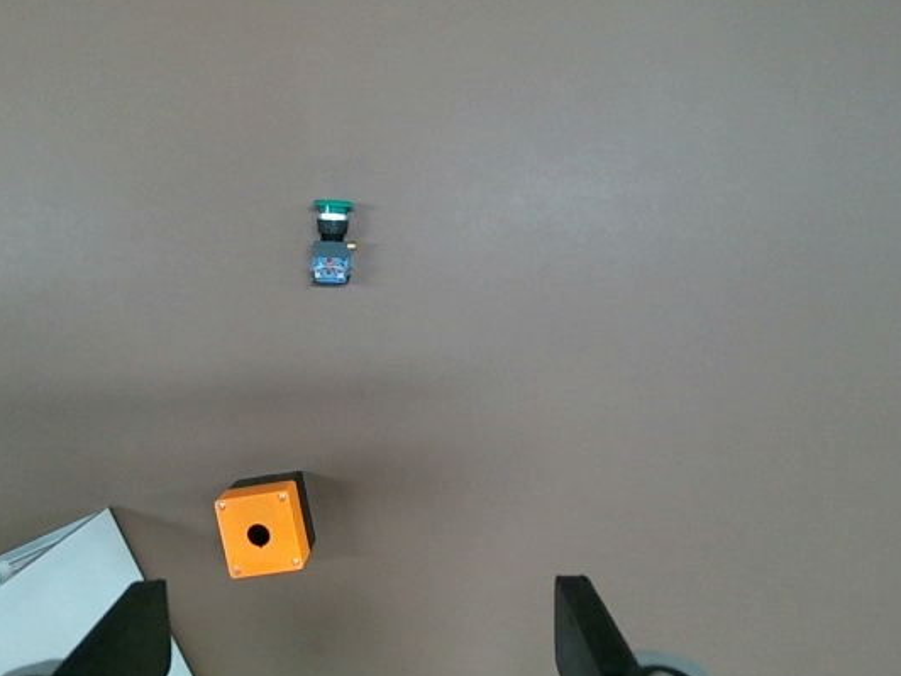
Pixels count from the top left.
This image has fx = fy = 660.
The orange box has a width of 0.086 meters.
